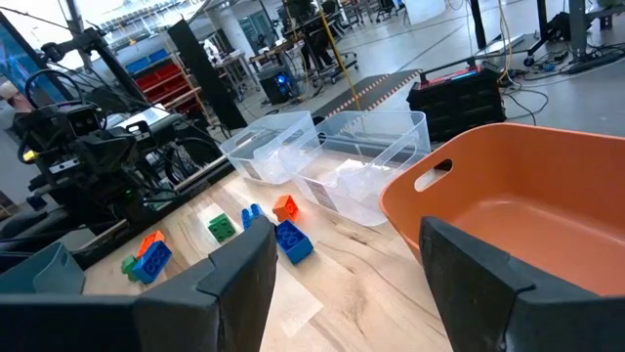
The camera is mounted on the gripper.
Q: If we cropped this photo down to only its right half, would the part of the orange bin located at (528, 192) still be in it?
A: yes
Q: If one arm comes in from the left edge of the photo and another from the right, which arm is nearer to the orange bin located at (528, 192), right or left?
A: right
